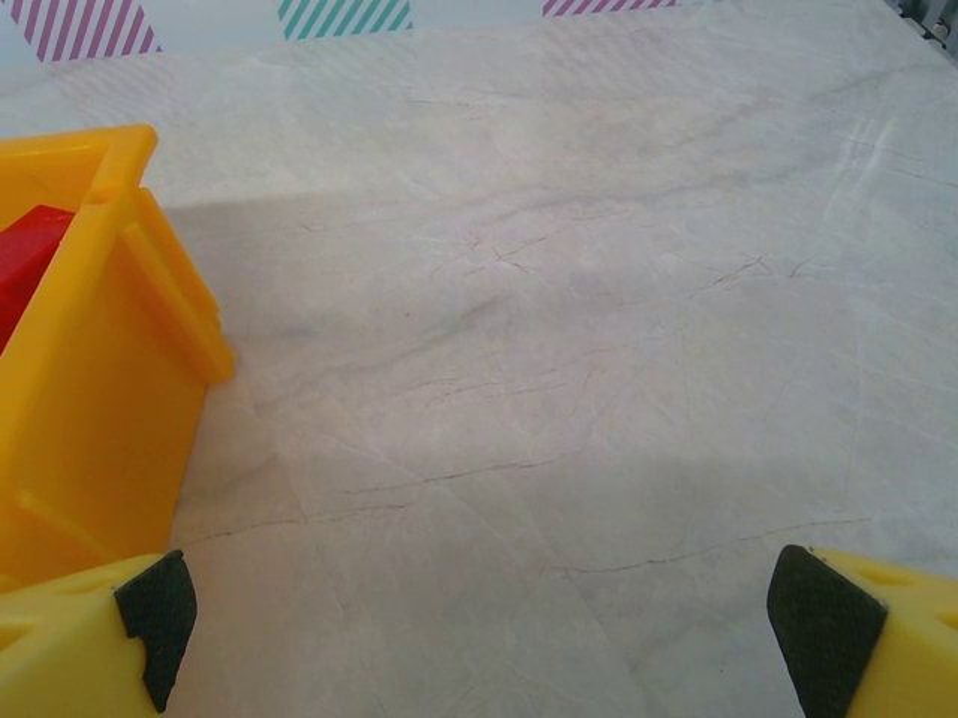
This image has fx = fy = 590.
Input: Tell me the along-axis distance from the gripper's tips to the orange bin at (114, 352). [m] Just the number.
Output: 0.065
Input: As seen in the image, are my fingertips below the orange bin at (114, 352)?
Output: yes
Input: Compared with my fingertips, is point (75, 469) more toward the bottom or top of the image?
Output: top
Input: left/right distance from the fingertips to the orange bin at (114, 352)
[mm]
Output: 92 to the left
